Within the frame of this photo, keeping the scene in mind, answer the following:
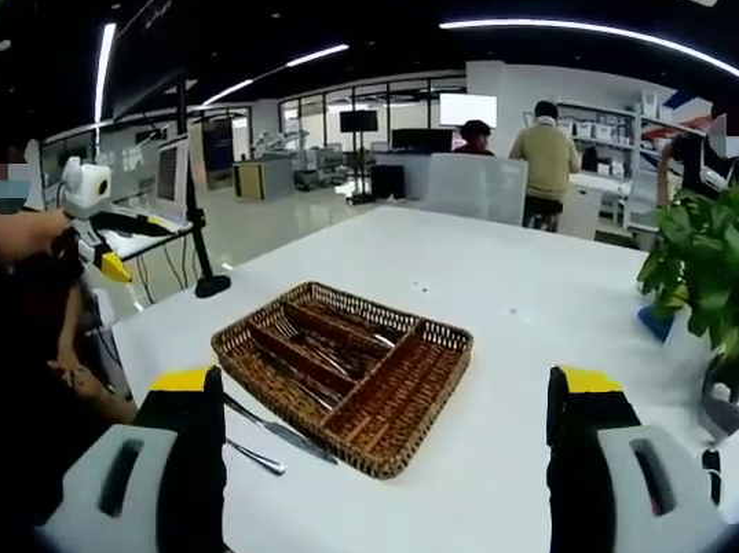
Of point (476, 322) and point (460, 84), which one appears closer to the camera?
point (476, 322)

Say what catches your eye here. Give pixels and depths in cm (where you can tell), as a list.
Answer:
- tray (427, 402)
- knife (280, 432): 33.0 cm
- plant (714, 277)

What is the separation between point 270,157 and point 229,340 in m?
5.175

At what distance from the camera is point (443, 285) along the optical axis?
0.654 meters

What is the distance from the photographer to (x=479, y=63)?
12.813 feet

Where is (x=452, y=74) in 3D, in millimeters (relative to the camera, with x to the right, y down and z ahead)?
(1556, -3789, 4403)

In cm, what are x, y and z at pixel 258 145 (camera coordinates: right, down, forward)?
(-228.7, -260.3, 516.6)

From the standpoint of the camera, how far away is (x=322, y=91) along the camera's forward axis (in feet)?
17.281

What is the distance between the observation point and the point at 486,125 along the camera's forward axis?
6.662 ft

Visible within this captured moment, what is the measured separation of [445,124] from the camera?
266.9cm

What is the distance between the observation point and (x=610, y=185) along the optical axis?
82.93 inches

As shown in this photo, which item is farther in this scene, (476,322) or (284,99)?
(284,99)

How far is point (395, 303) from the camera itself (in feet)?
1.978

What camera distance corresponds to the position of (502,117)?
411.8cm

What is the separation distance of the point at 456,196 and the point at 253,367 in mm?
1036

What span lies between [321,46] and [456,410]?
515.6 centimetres

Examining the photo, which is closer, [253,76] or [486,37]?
[486,37]

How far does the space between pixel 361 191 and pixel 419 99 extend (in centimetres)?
230.1
